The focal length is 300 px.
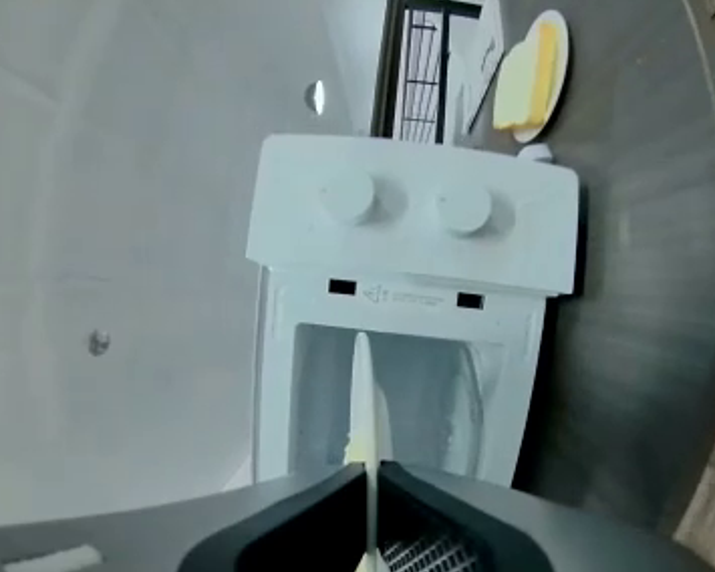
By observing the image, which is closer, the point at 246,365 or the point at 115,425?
the point at 115,425

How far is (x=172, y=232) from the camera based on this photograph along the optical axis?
3.419 metres

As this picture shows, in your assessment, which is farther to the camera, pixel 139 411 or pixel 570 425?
pixel 139 411

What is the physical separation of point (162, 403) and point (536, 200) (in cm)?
381.7

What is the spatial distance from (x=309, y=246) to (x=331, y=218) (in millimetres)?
26

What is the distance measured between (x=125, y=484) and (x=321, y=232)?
280.8 centimetres

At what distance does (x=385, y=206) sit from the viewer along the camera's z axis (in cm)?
20.8

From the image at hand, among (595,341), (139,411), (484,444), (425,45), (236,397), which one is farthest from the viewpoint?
(425,45)

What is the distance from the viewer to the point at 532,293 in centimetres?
21.5

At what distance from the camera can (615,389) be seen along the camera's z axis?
0.510 feet

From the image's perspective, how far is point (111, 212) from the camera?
255.0 cm

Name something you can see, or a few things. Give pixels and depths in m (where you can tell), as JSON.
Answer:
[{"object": "white microwave", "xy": [417, 232], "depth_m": 0.207}, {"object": "dark table", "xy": [627, 250], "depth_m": 0.164}, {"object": "white plate", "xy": [359, 393]}]

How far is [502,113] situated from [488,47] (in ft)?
0.937

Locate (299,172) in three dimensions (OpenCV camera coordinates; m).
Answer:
(-0.042, -0.082, 0.215)

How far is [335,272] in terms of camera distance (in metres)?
0.240

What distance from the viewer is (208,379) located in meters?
3.766

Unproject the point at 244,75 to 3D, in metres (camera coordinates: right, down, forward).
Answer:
(-1.777, -3.307, 4.223)

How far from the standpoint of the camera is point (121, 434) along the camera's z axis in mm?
2243
